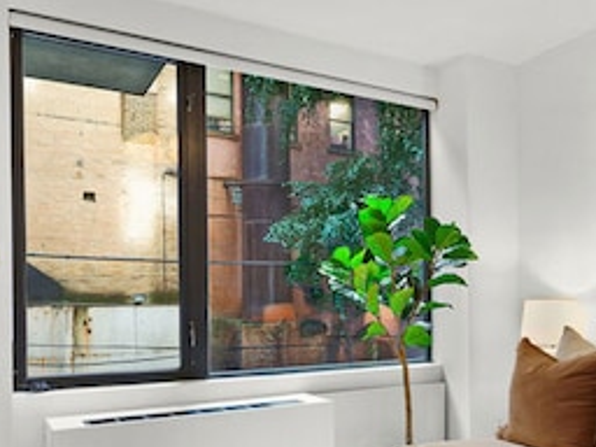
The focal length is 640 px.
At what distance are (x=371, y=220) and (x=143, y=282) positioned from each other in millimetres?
1325

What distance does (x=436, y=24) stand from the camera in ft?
12.3

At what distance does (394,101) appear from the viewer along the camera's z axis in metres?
4.33

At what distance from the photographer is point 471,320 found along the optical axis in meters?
4.00

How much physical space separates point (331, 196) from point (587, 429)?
2.27 metres

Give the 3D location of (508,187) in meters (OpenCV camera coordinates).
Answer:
(1.43, -0.23, 4.21)

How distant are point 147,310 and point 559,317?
2.30 metres

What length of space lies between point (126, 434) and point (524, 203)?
111 inches

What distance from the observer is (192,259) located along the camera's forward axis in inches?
145

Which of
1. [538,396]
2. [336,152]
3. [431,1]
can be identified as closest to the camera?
[538,396]

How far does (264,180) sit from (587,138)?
1952 millimetres

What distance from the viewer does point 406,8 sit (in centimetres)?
358

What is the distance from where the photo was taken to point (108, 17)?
347 centimetres

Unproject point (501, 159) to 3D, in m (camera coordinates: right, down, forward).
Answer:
(1.38, -0.42, 4.22)

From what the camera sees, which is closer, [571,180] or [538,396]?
[538,396]

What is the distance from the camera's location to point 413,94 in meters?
4.37

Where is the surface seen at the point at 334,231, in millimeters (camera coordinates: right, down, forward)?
(259, 69, 4178)

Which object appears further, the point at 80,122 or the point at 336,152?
the point at 336,152

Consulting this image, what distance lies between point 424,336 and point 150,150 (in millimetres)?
1872

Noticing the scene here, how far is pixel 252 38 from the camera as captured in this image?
3.84 meters

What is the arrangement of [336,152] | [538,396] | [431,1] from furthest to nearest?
[336,152] > [431,1] > [538,396]

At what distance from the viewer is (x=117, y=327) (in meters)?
3.49
